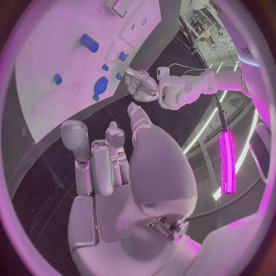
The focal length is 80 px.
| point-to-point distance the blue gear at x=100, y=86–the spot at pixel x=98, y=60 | 8.2 centimeters |
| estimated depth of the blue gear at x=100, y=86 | 23.4 centimeters |
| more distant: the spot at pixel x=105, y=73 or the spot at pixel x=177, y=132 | the spot at pixel x=177, y=132 |
